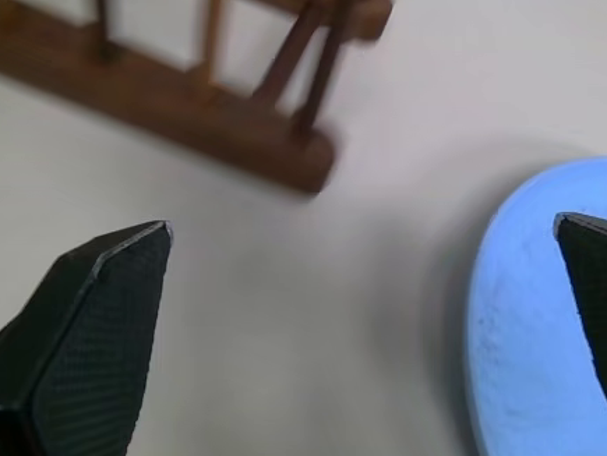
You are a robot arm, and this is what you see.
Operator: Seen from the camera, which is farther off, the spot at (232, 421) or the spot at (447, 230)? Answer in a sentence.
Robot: The spot at (447, 230) sits farther back.
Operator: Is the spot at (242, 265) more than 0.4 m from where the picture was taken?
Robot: no
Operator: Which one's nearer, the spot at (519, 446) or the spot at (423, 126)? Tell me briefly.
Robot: The spot at (519, 446).
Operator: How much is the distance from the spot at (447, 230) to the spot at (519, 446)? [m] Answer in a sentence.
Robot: They're about 0.074 m apart.
